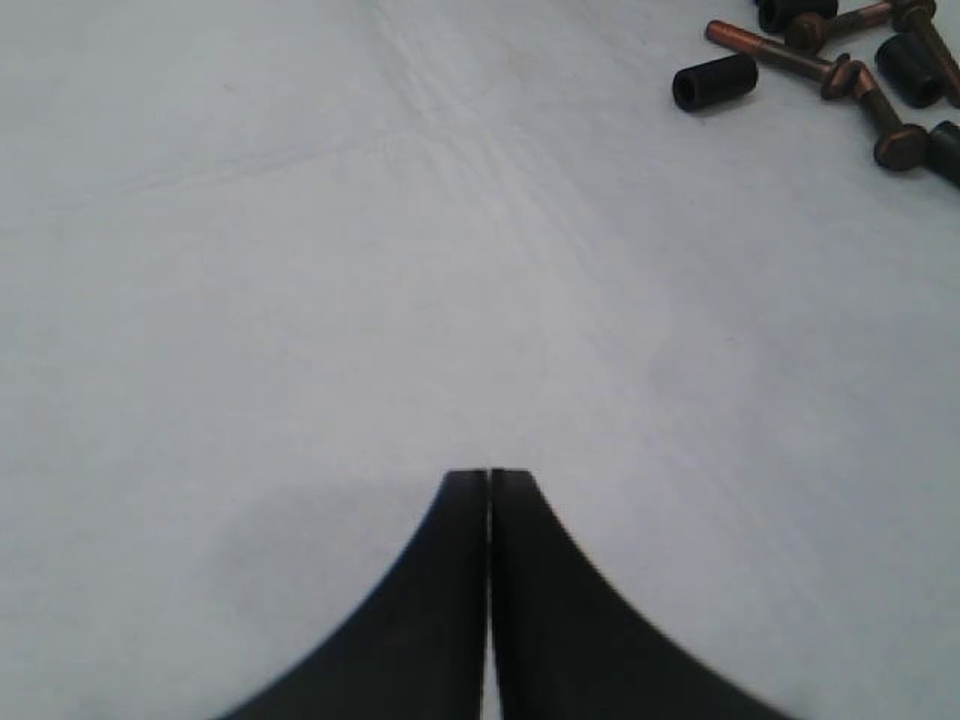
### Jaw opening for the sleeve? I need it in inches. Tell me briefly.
It's about 0.8 inches across.

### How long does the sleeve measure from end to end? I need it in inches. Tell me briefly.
1.5 inches or so.

